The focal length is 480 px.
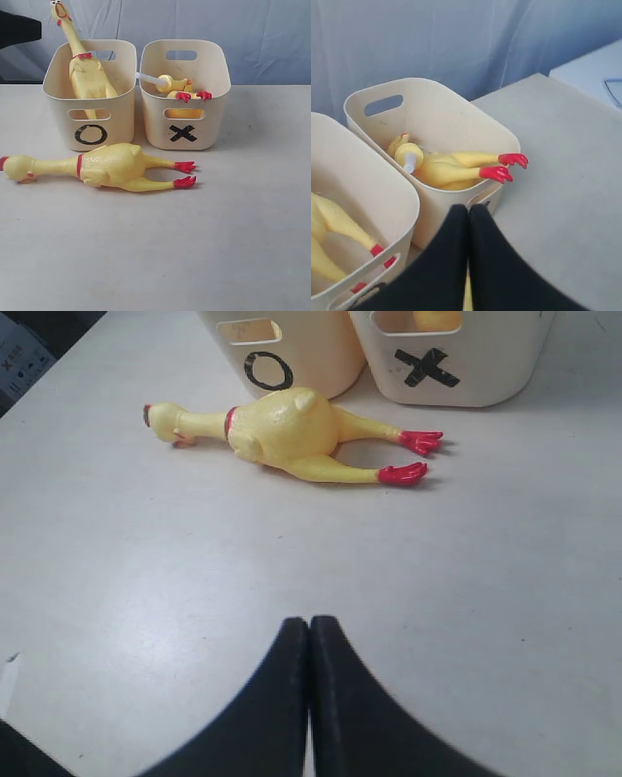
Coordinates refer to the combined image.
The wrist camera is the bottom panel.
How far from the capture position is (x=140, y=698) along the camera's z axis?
0.41m

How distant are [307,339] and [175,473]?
230mm

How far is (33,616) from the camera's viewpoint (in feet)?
1.72

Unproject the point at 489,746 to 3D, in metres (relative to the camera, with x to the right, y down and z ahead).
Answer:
(0.112, 0.138, 0.300)

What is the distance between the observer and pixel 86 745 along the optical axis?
405 mm

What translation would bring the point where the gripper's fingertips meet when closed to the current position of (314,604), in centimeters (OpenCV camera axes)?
(0.5, 3.6, 28.6)

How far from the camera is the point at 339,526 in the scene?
446 mm

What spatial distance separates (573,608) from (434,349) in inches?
9.49

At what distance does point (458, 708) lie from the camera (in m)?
0.32

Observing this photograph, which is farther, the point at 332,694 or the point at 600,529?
the point at 600,529

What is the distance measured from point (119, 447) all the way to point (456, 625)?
522 mm

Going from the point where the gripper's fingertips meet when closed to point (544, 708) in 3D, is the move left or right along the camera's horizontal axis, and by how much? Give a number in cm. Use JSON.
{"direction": "right", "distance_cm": 14.7}

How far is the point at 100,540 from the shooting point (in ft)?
1.84

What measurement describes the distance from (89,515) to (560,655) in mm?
532

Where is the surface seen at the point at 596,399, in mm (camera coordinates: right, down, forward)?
(253, -110, 427)

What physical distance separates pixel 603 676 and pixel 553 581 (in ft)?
0.23

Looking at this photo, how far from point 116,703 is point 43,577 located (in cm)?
21.9

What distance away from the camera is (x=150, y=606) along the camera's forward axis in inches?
18.57

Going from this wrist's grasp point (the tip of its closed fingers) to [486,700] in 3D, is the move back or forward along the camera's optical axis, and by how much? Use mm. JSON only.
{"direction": "forward", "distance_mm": 196}

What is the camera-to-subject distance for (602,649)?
1.017ft

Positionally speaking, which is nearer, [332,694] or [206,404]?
[332,694]

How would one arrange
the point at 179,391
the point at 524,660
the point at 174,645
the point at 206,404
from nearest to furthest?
the point at 524,660 → the point at 174,645 → the point at 206,404 → the point at 179,391

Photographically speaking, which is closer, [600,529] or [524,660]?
[524,660]

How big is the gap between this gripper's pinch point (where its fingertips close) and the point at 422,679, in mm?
245

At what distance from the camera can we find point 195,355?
0.75 metres

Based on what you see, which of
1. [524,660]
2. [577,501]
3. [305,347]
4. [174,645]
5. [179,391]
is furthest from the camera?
[179,391]

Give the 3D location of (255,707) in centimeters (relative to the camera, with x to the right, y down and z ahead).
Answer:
(-0.9, 2.9, 7.7)
